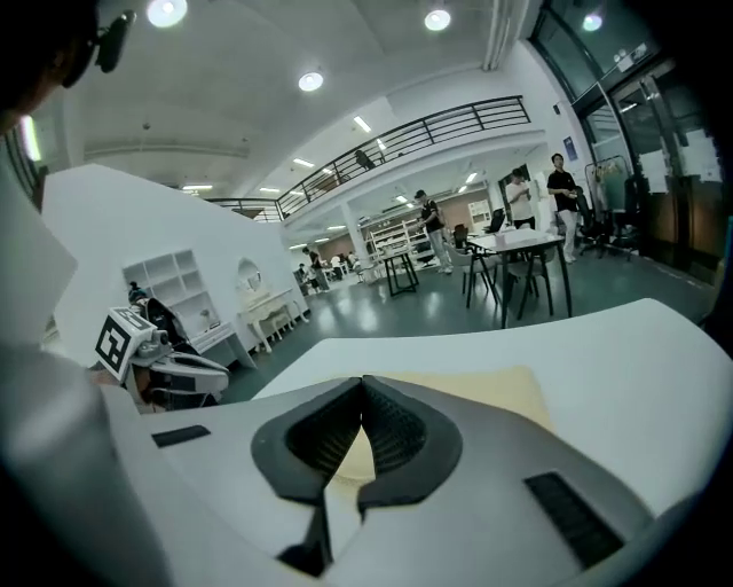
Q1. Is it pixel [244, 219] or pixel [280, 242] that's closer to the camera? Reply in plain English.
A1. From the camera's viewpoint, the closer of pixel [244, 219] and pixel [280, 242] is pixel [244, 219].

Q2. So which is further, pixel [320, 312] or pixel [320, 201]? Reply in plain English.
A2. Between pixel [320, 201] and pixel [320, 312], the one that lies farther from the camera is pixel [320, 201].

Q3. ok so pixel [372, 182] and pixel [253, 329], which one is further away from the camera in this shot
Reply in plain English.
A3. Seen from the camera, of pixel [372, 182] and pixel [253, 329] the further one is pixel [372, 182].

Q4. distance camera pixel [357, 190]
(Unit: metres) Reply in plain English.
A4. The distance from the camera to pixel [357, 190] is 4.25 m.

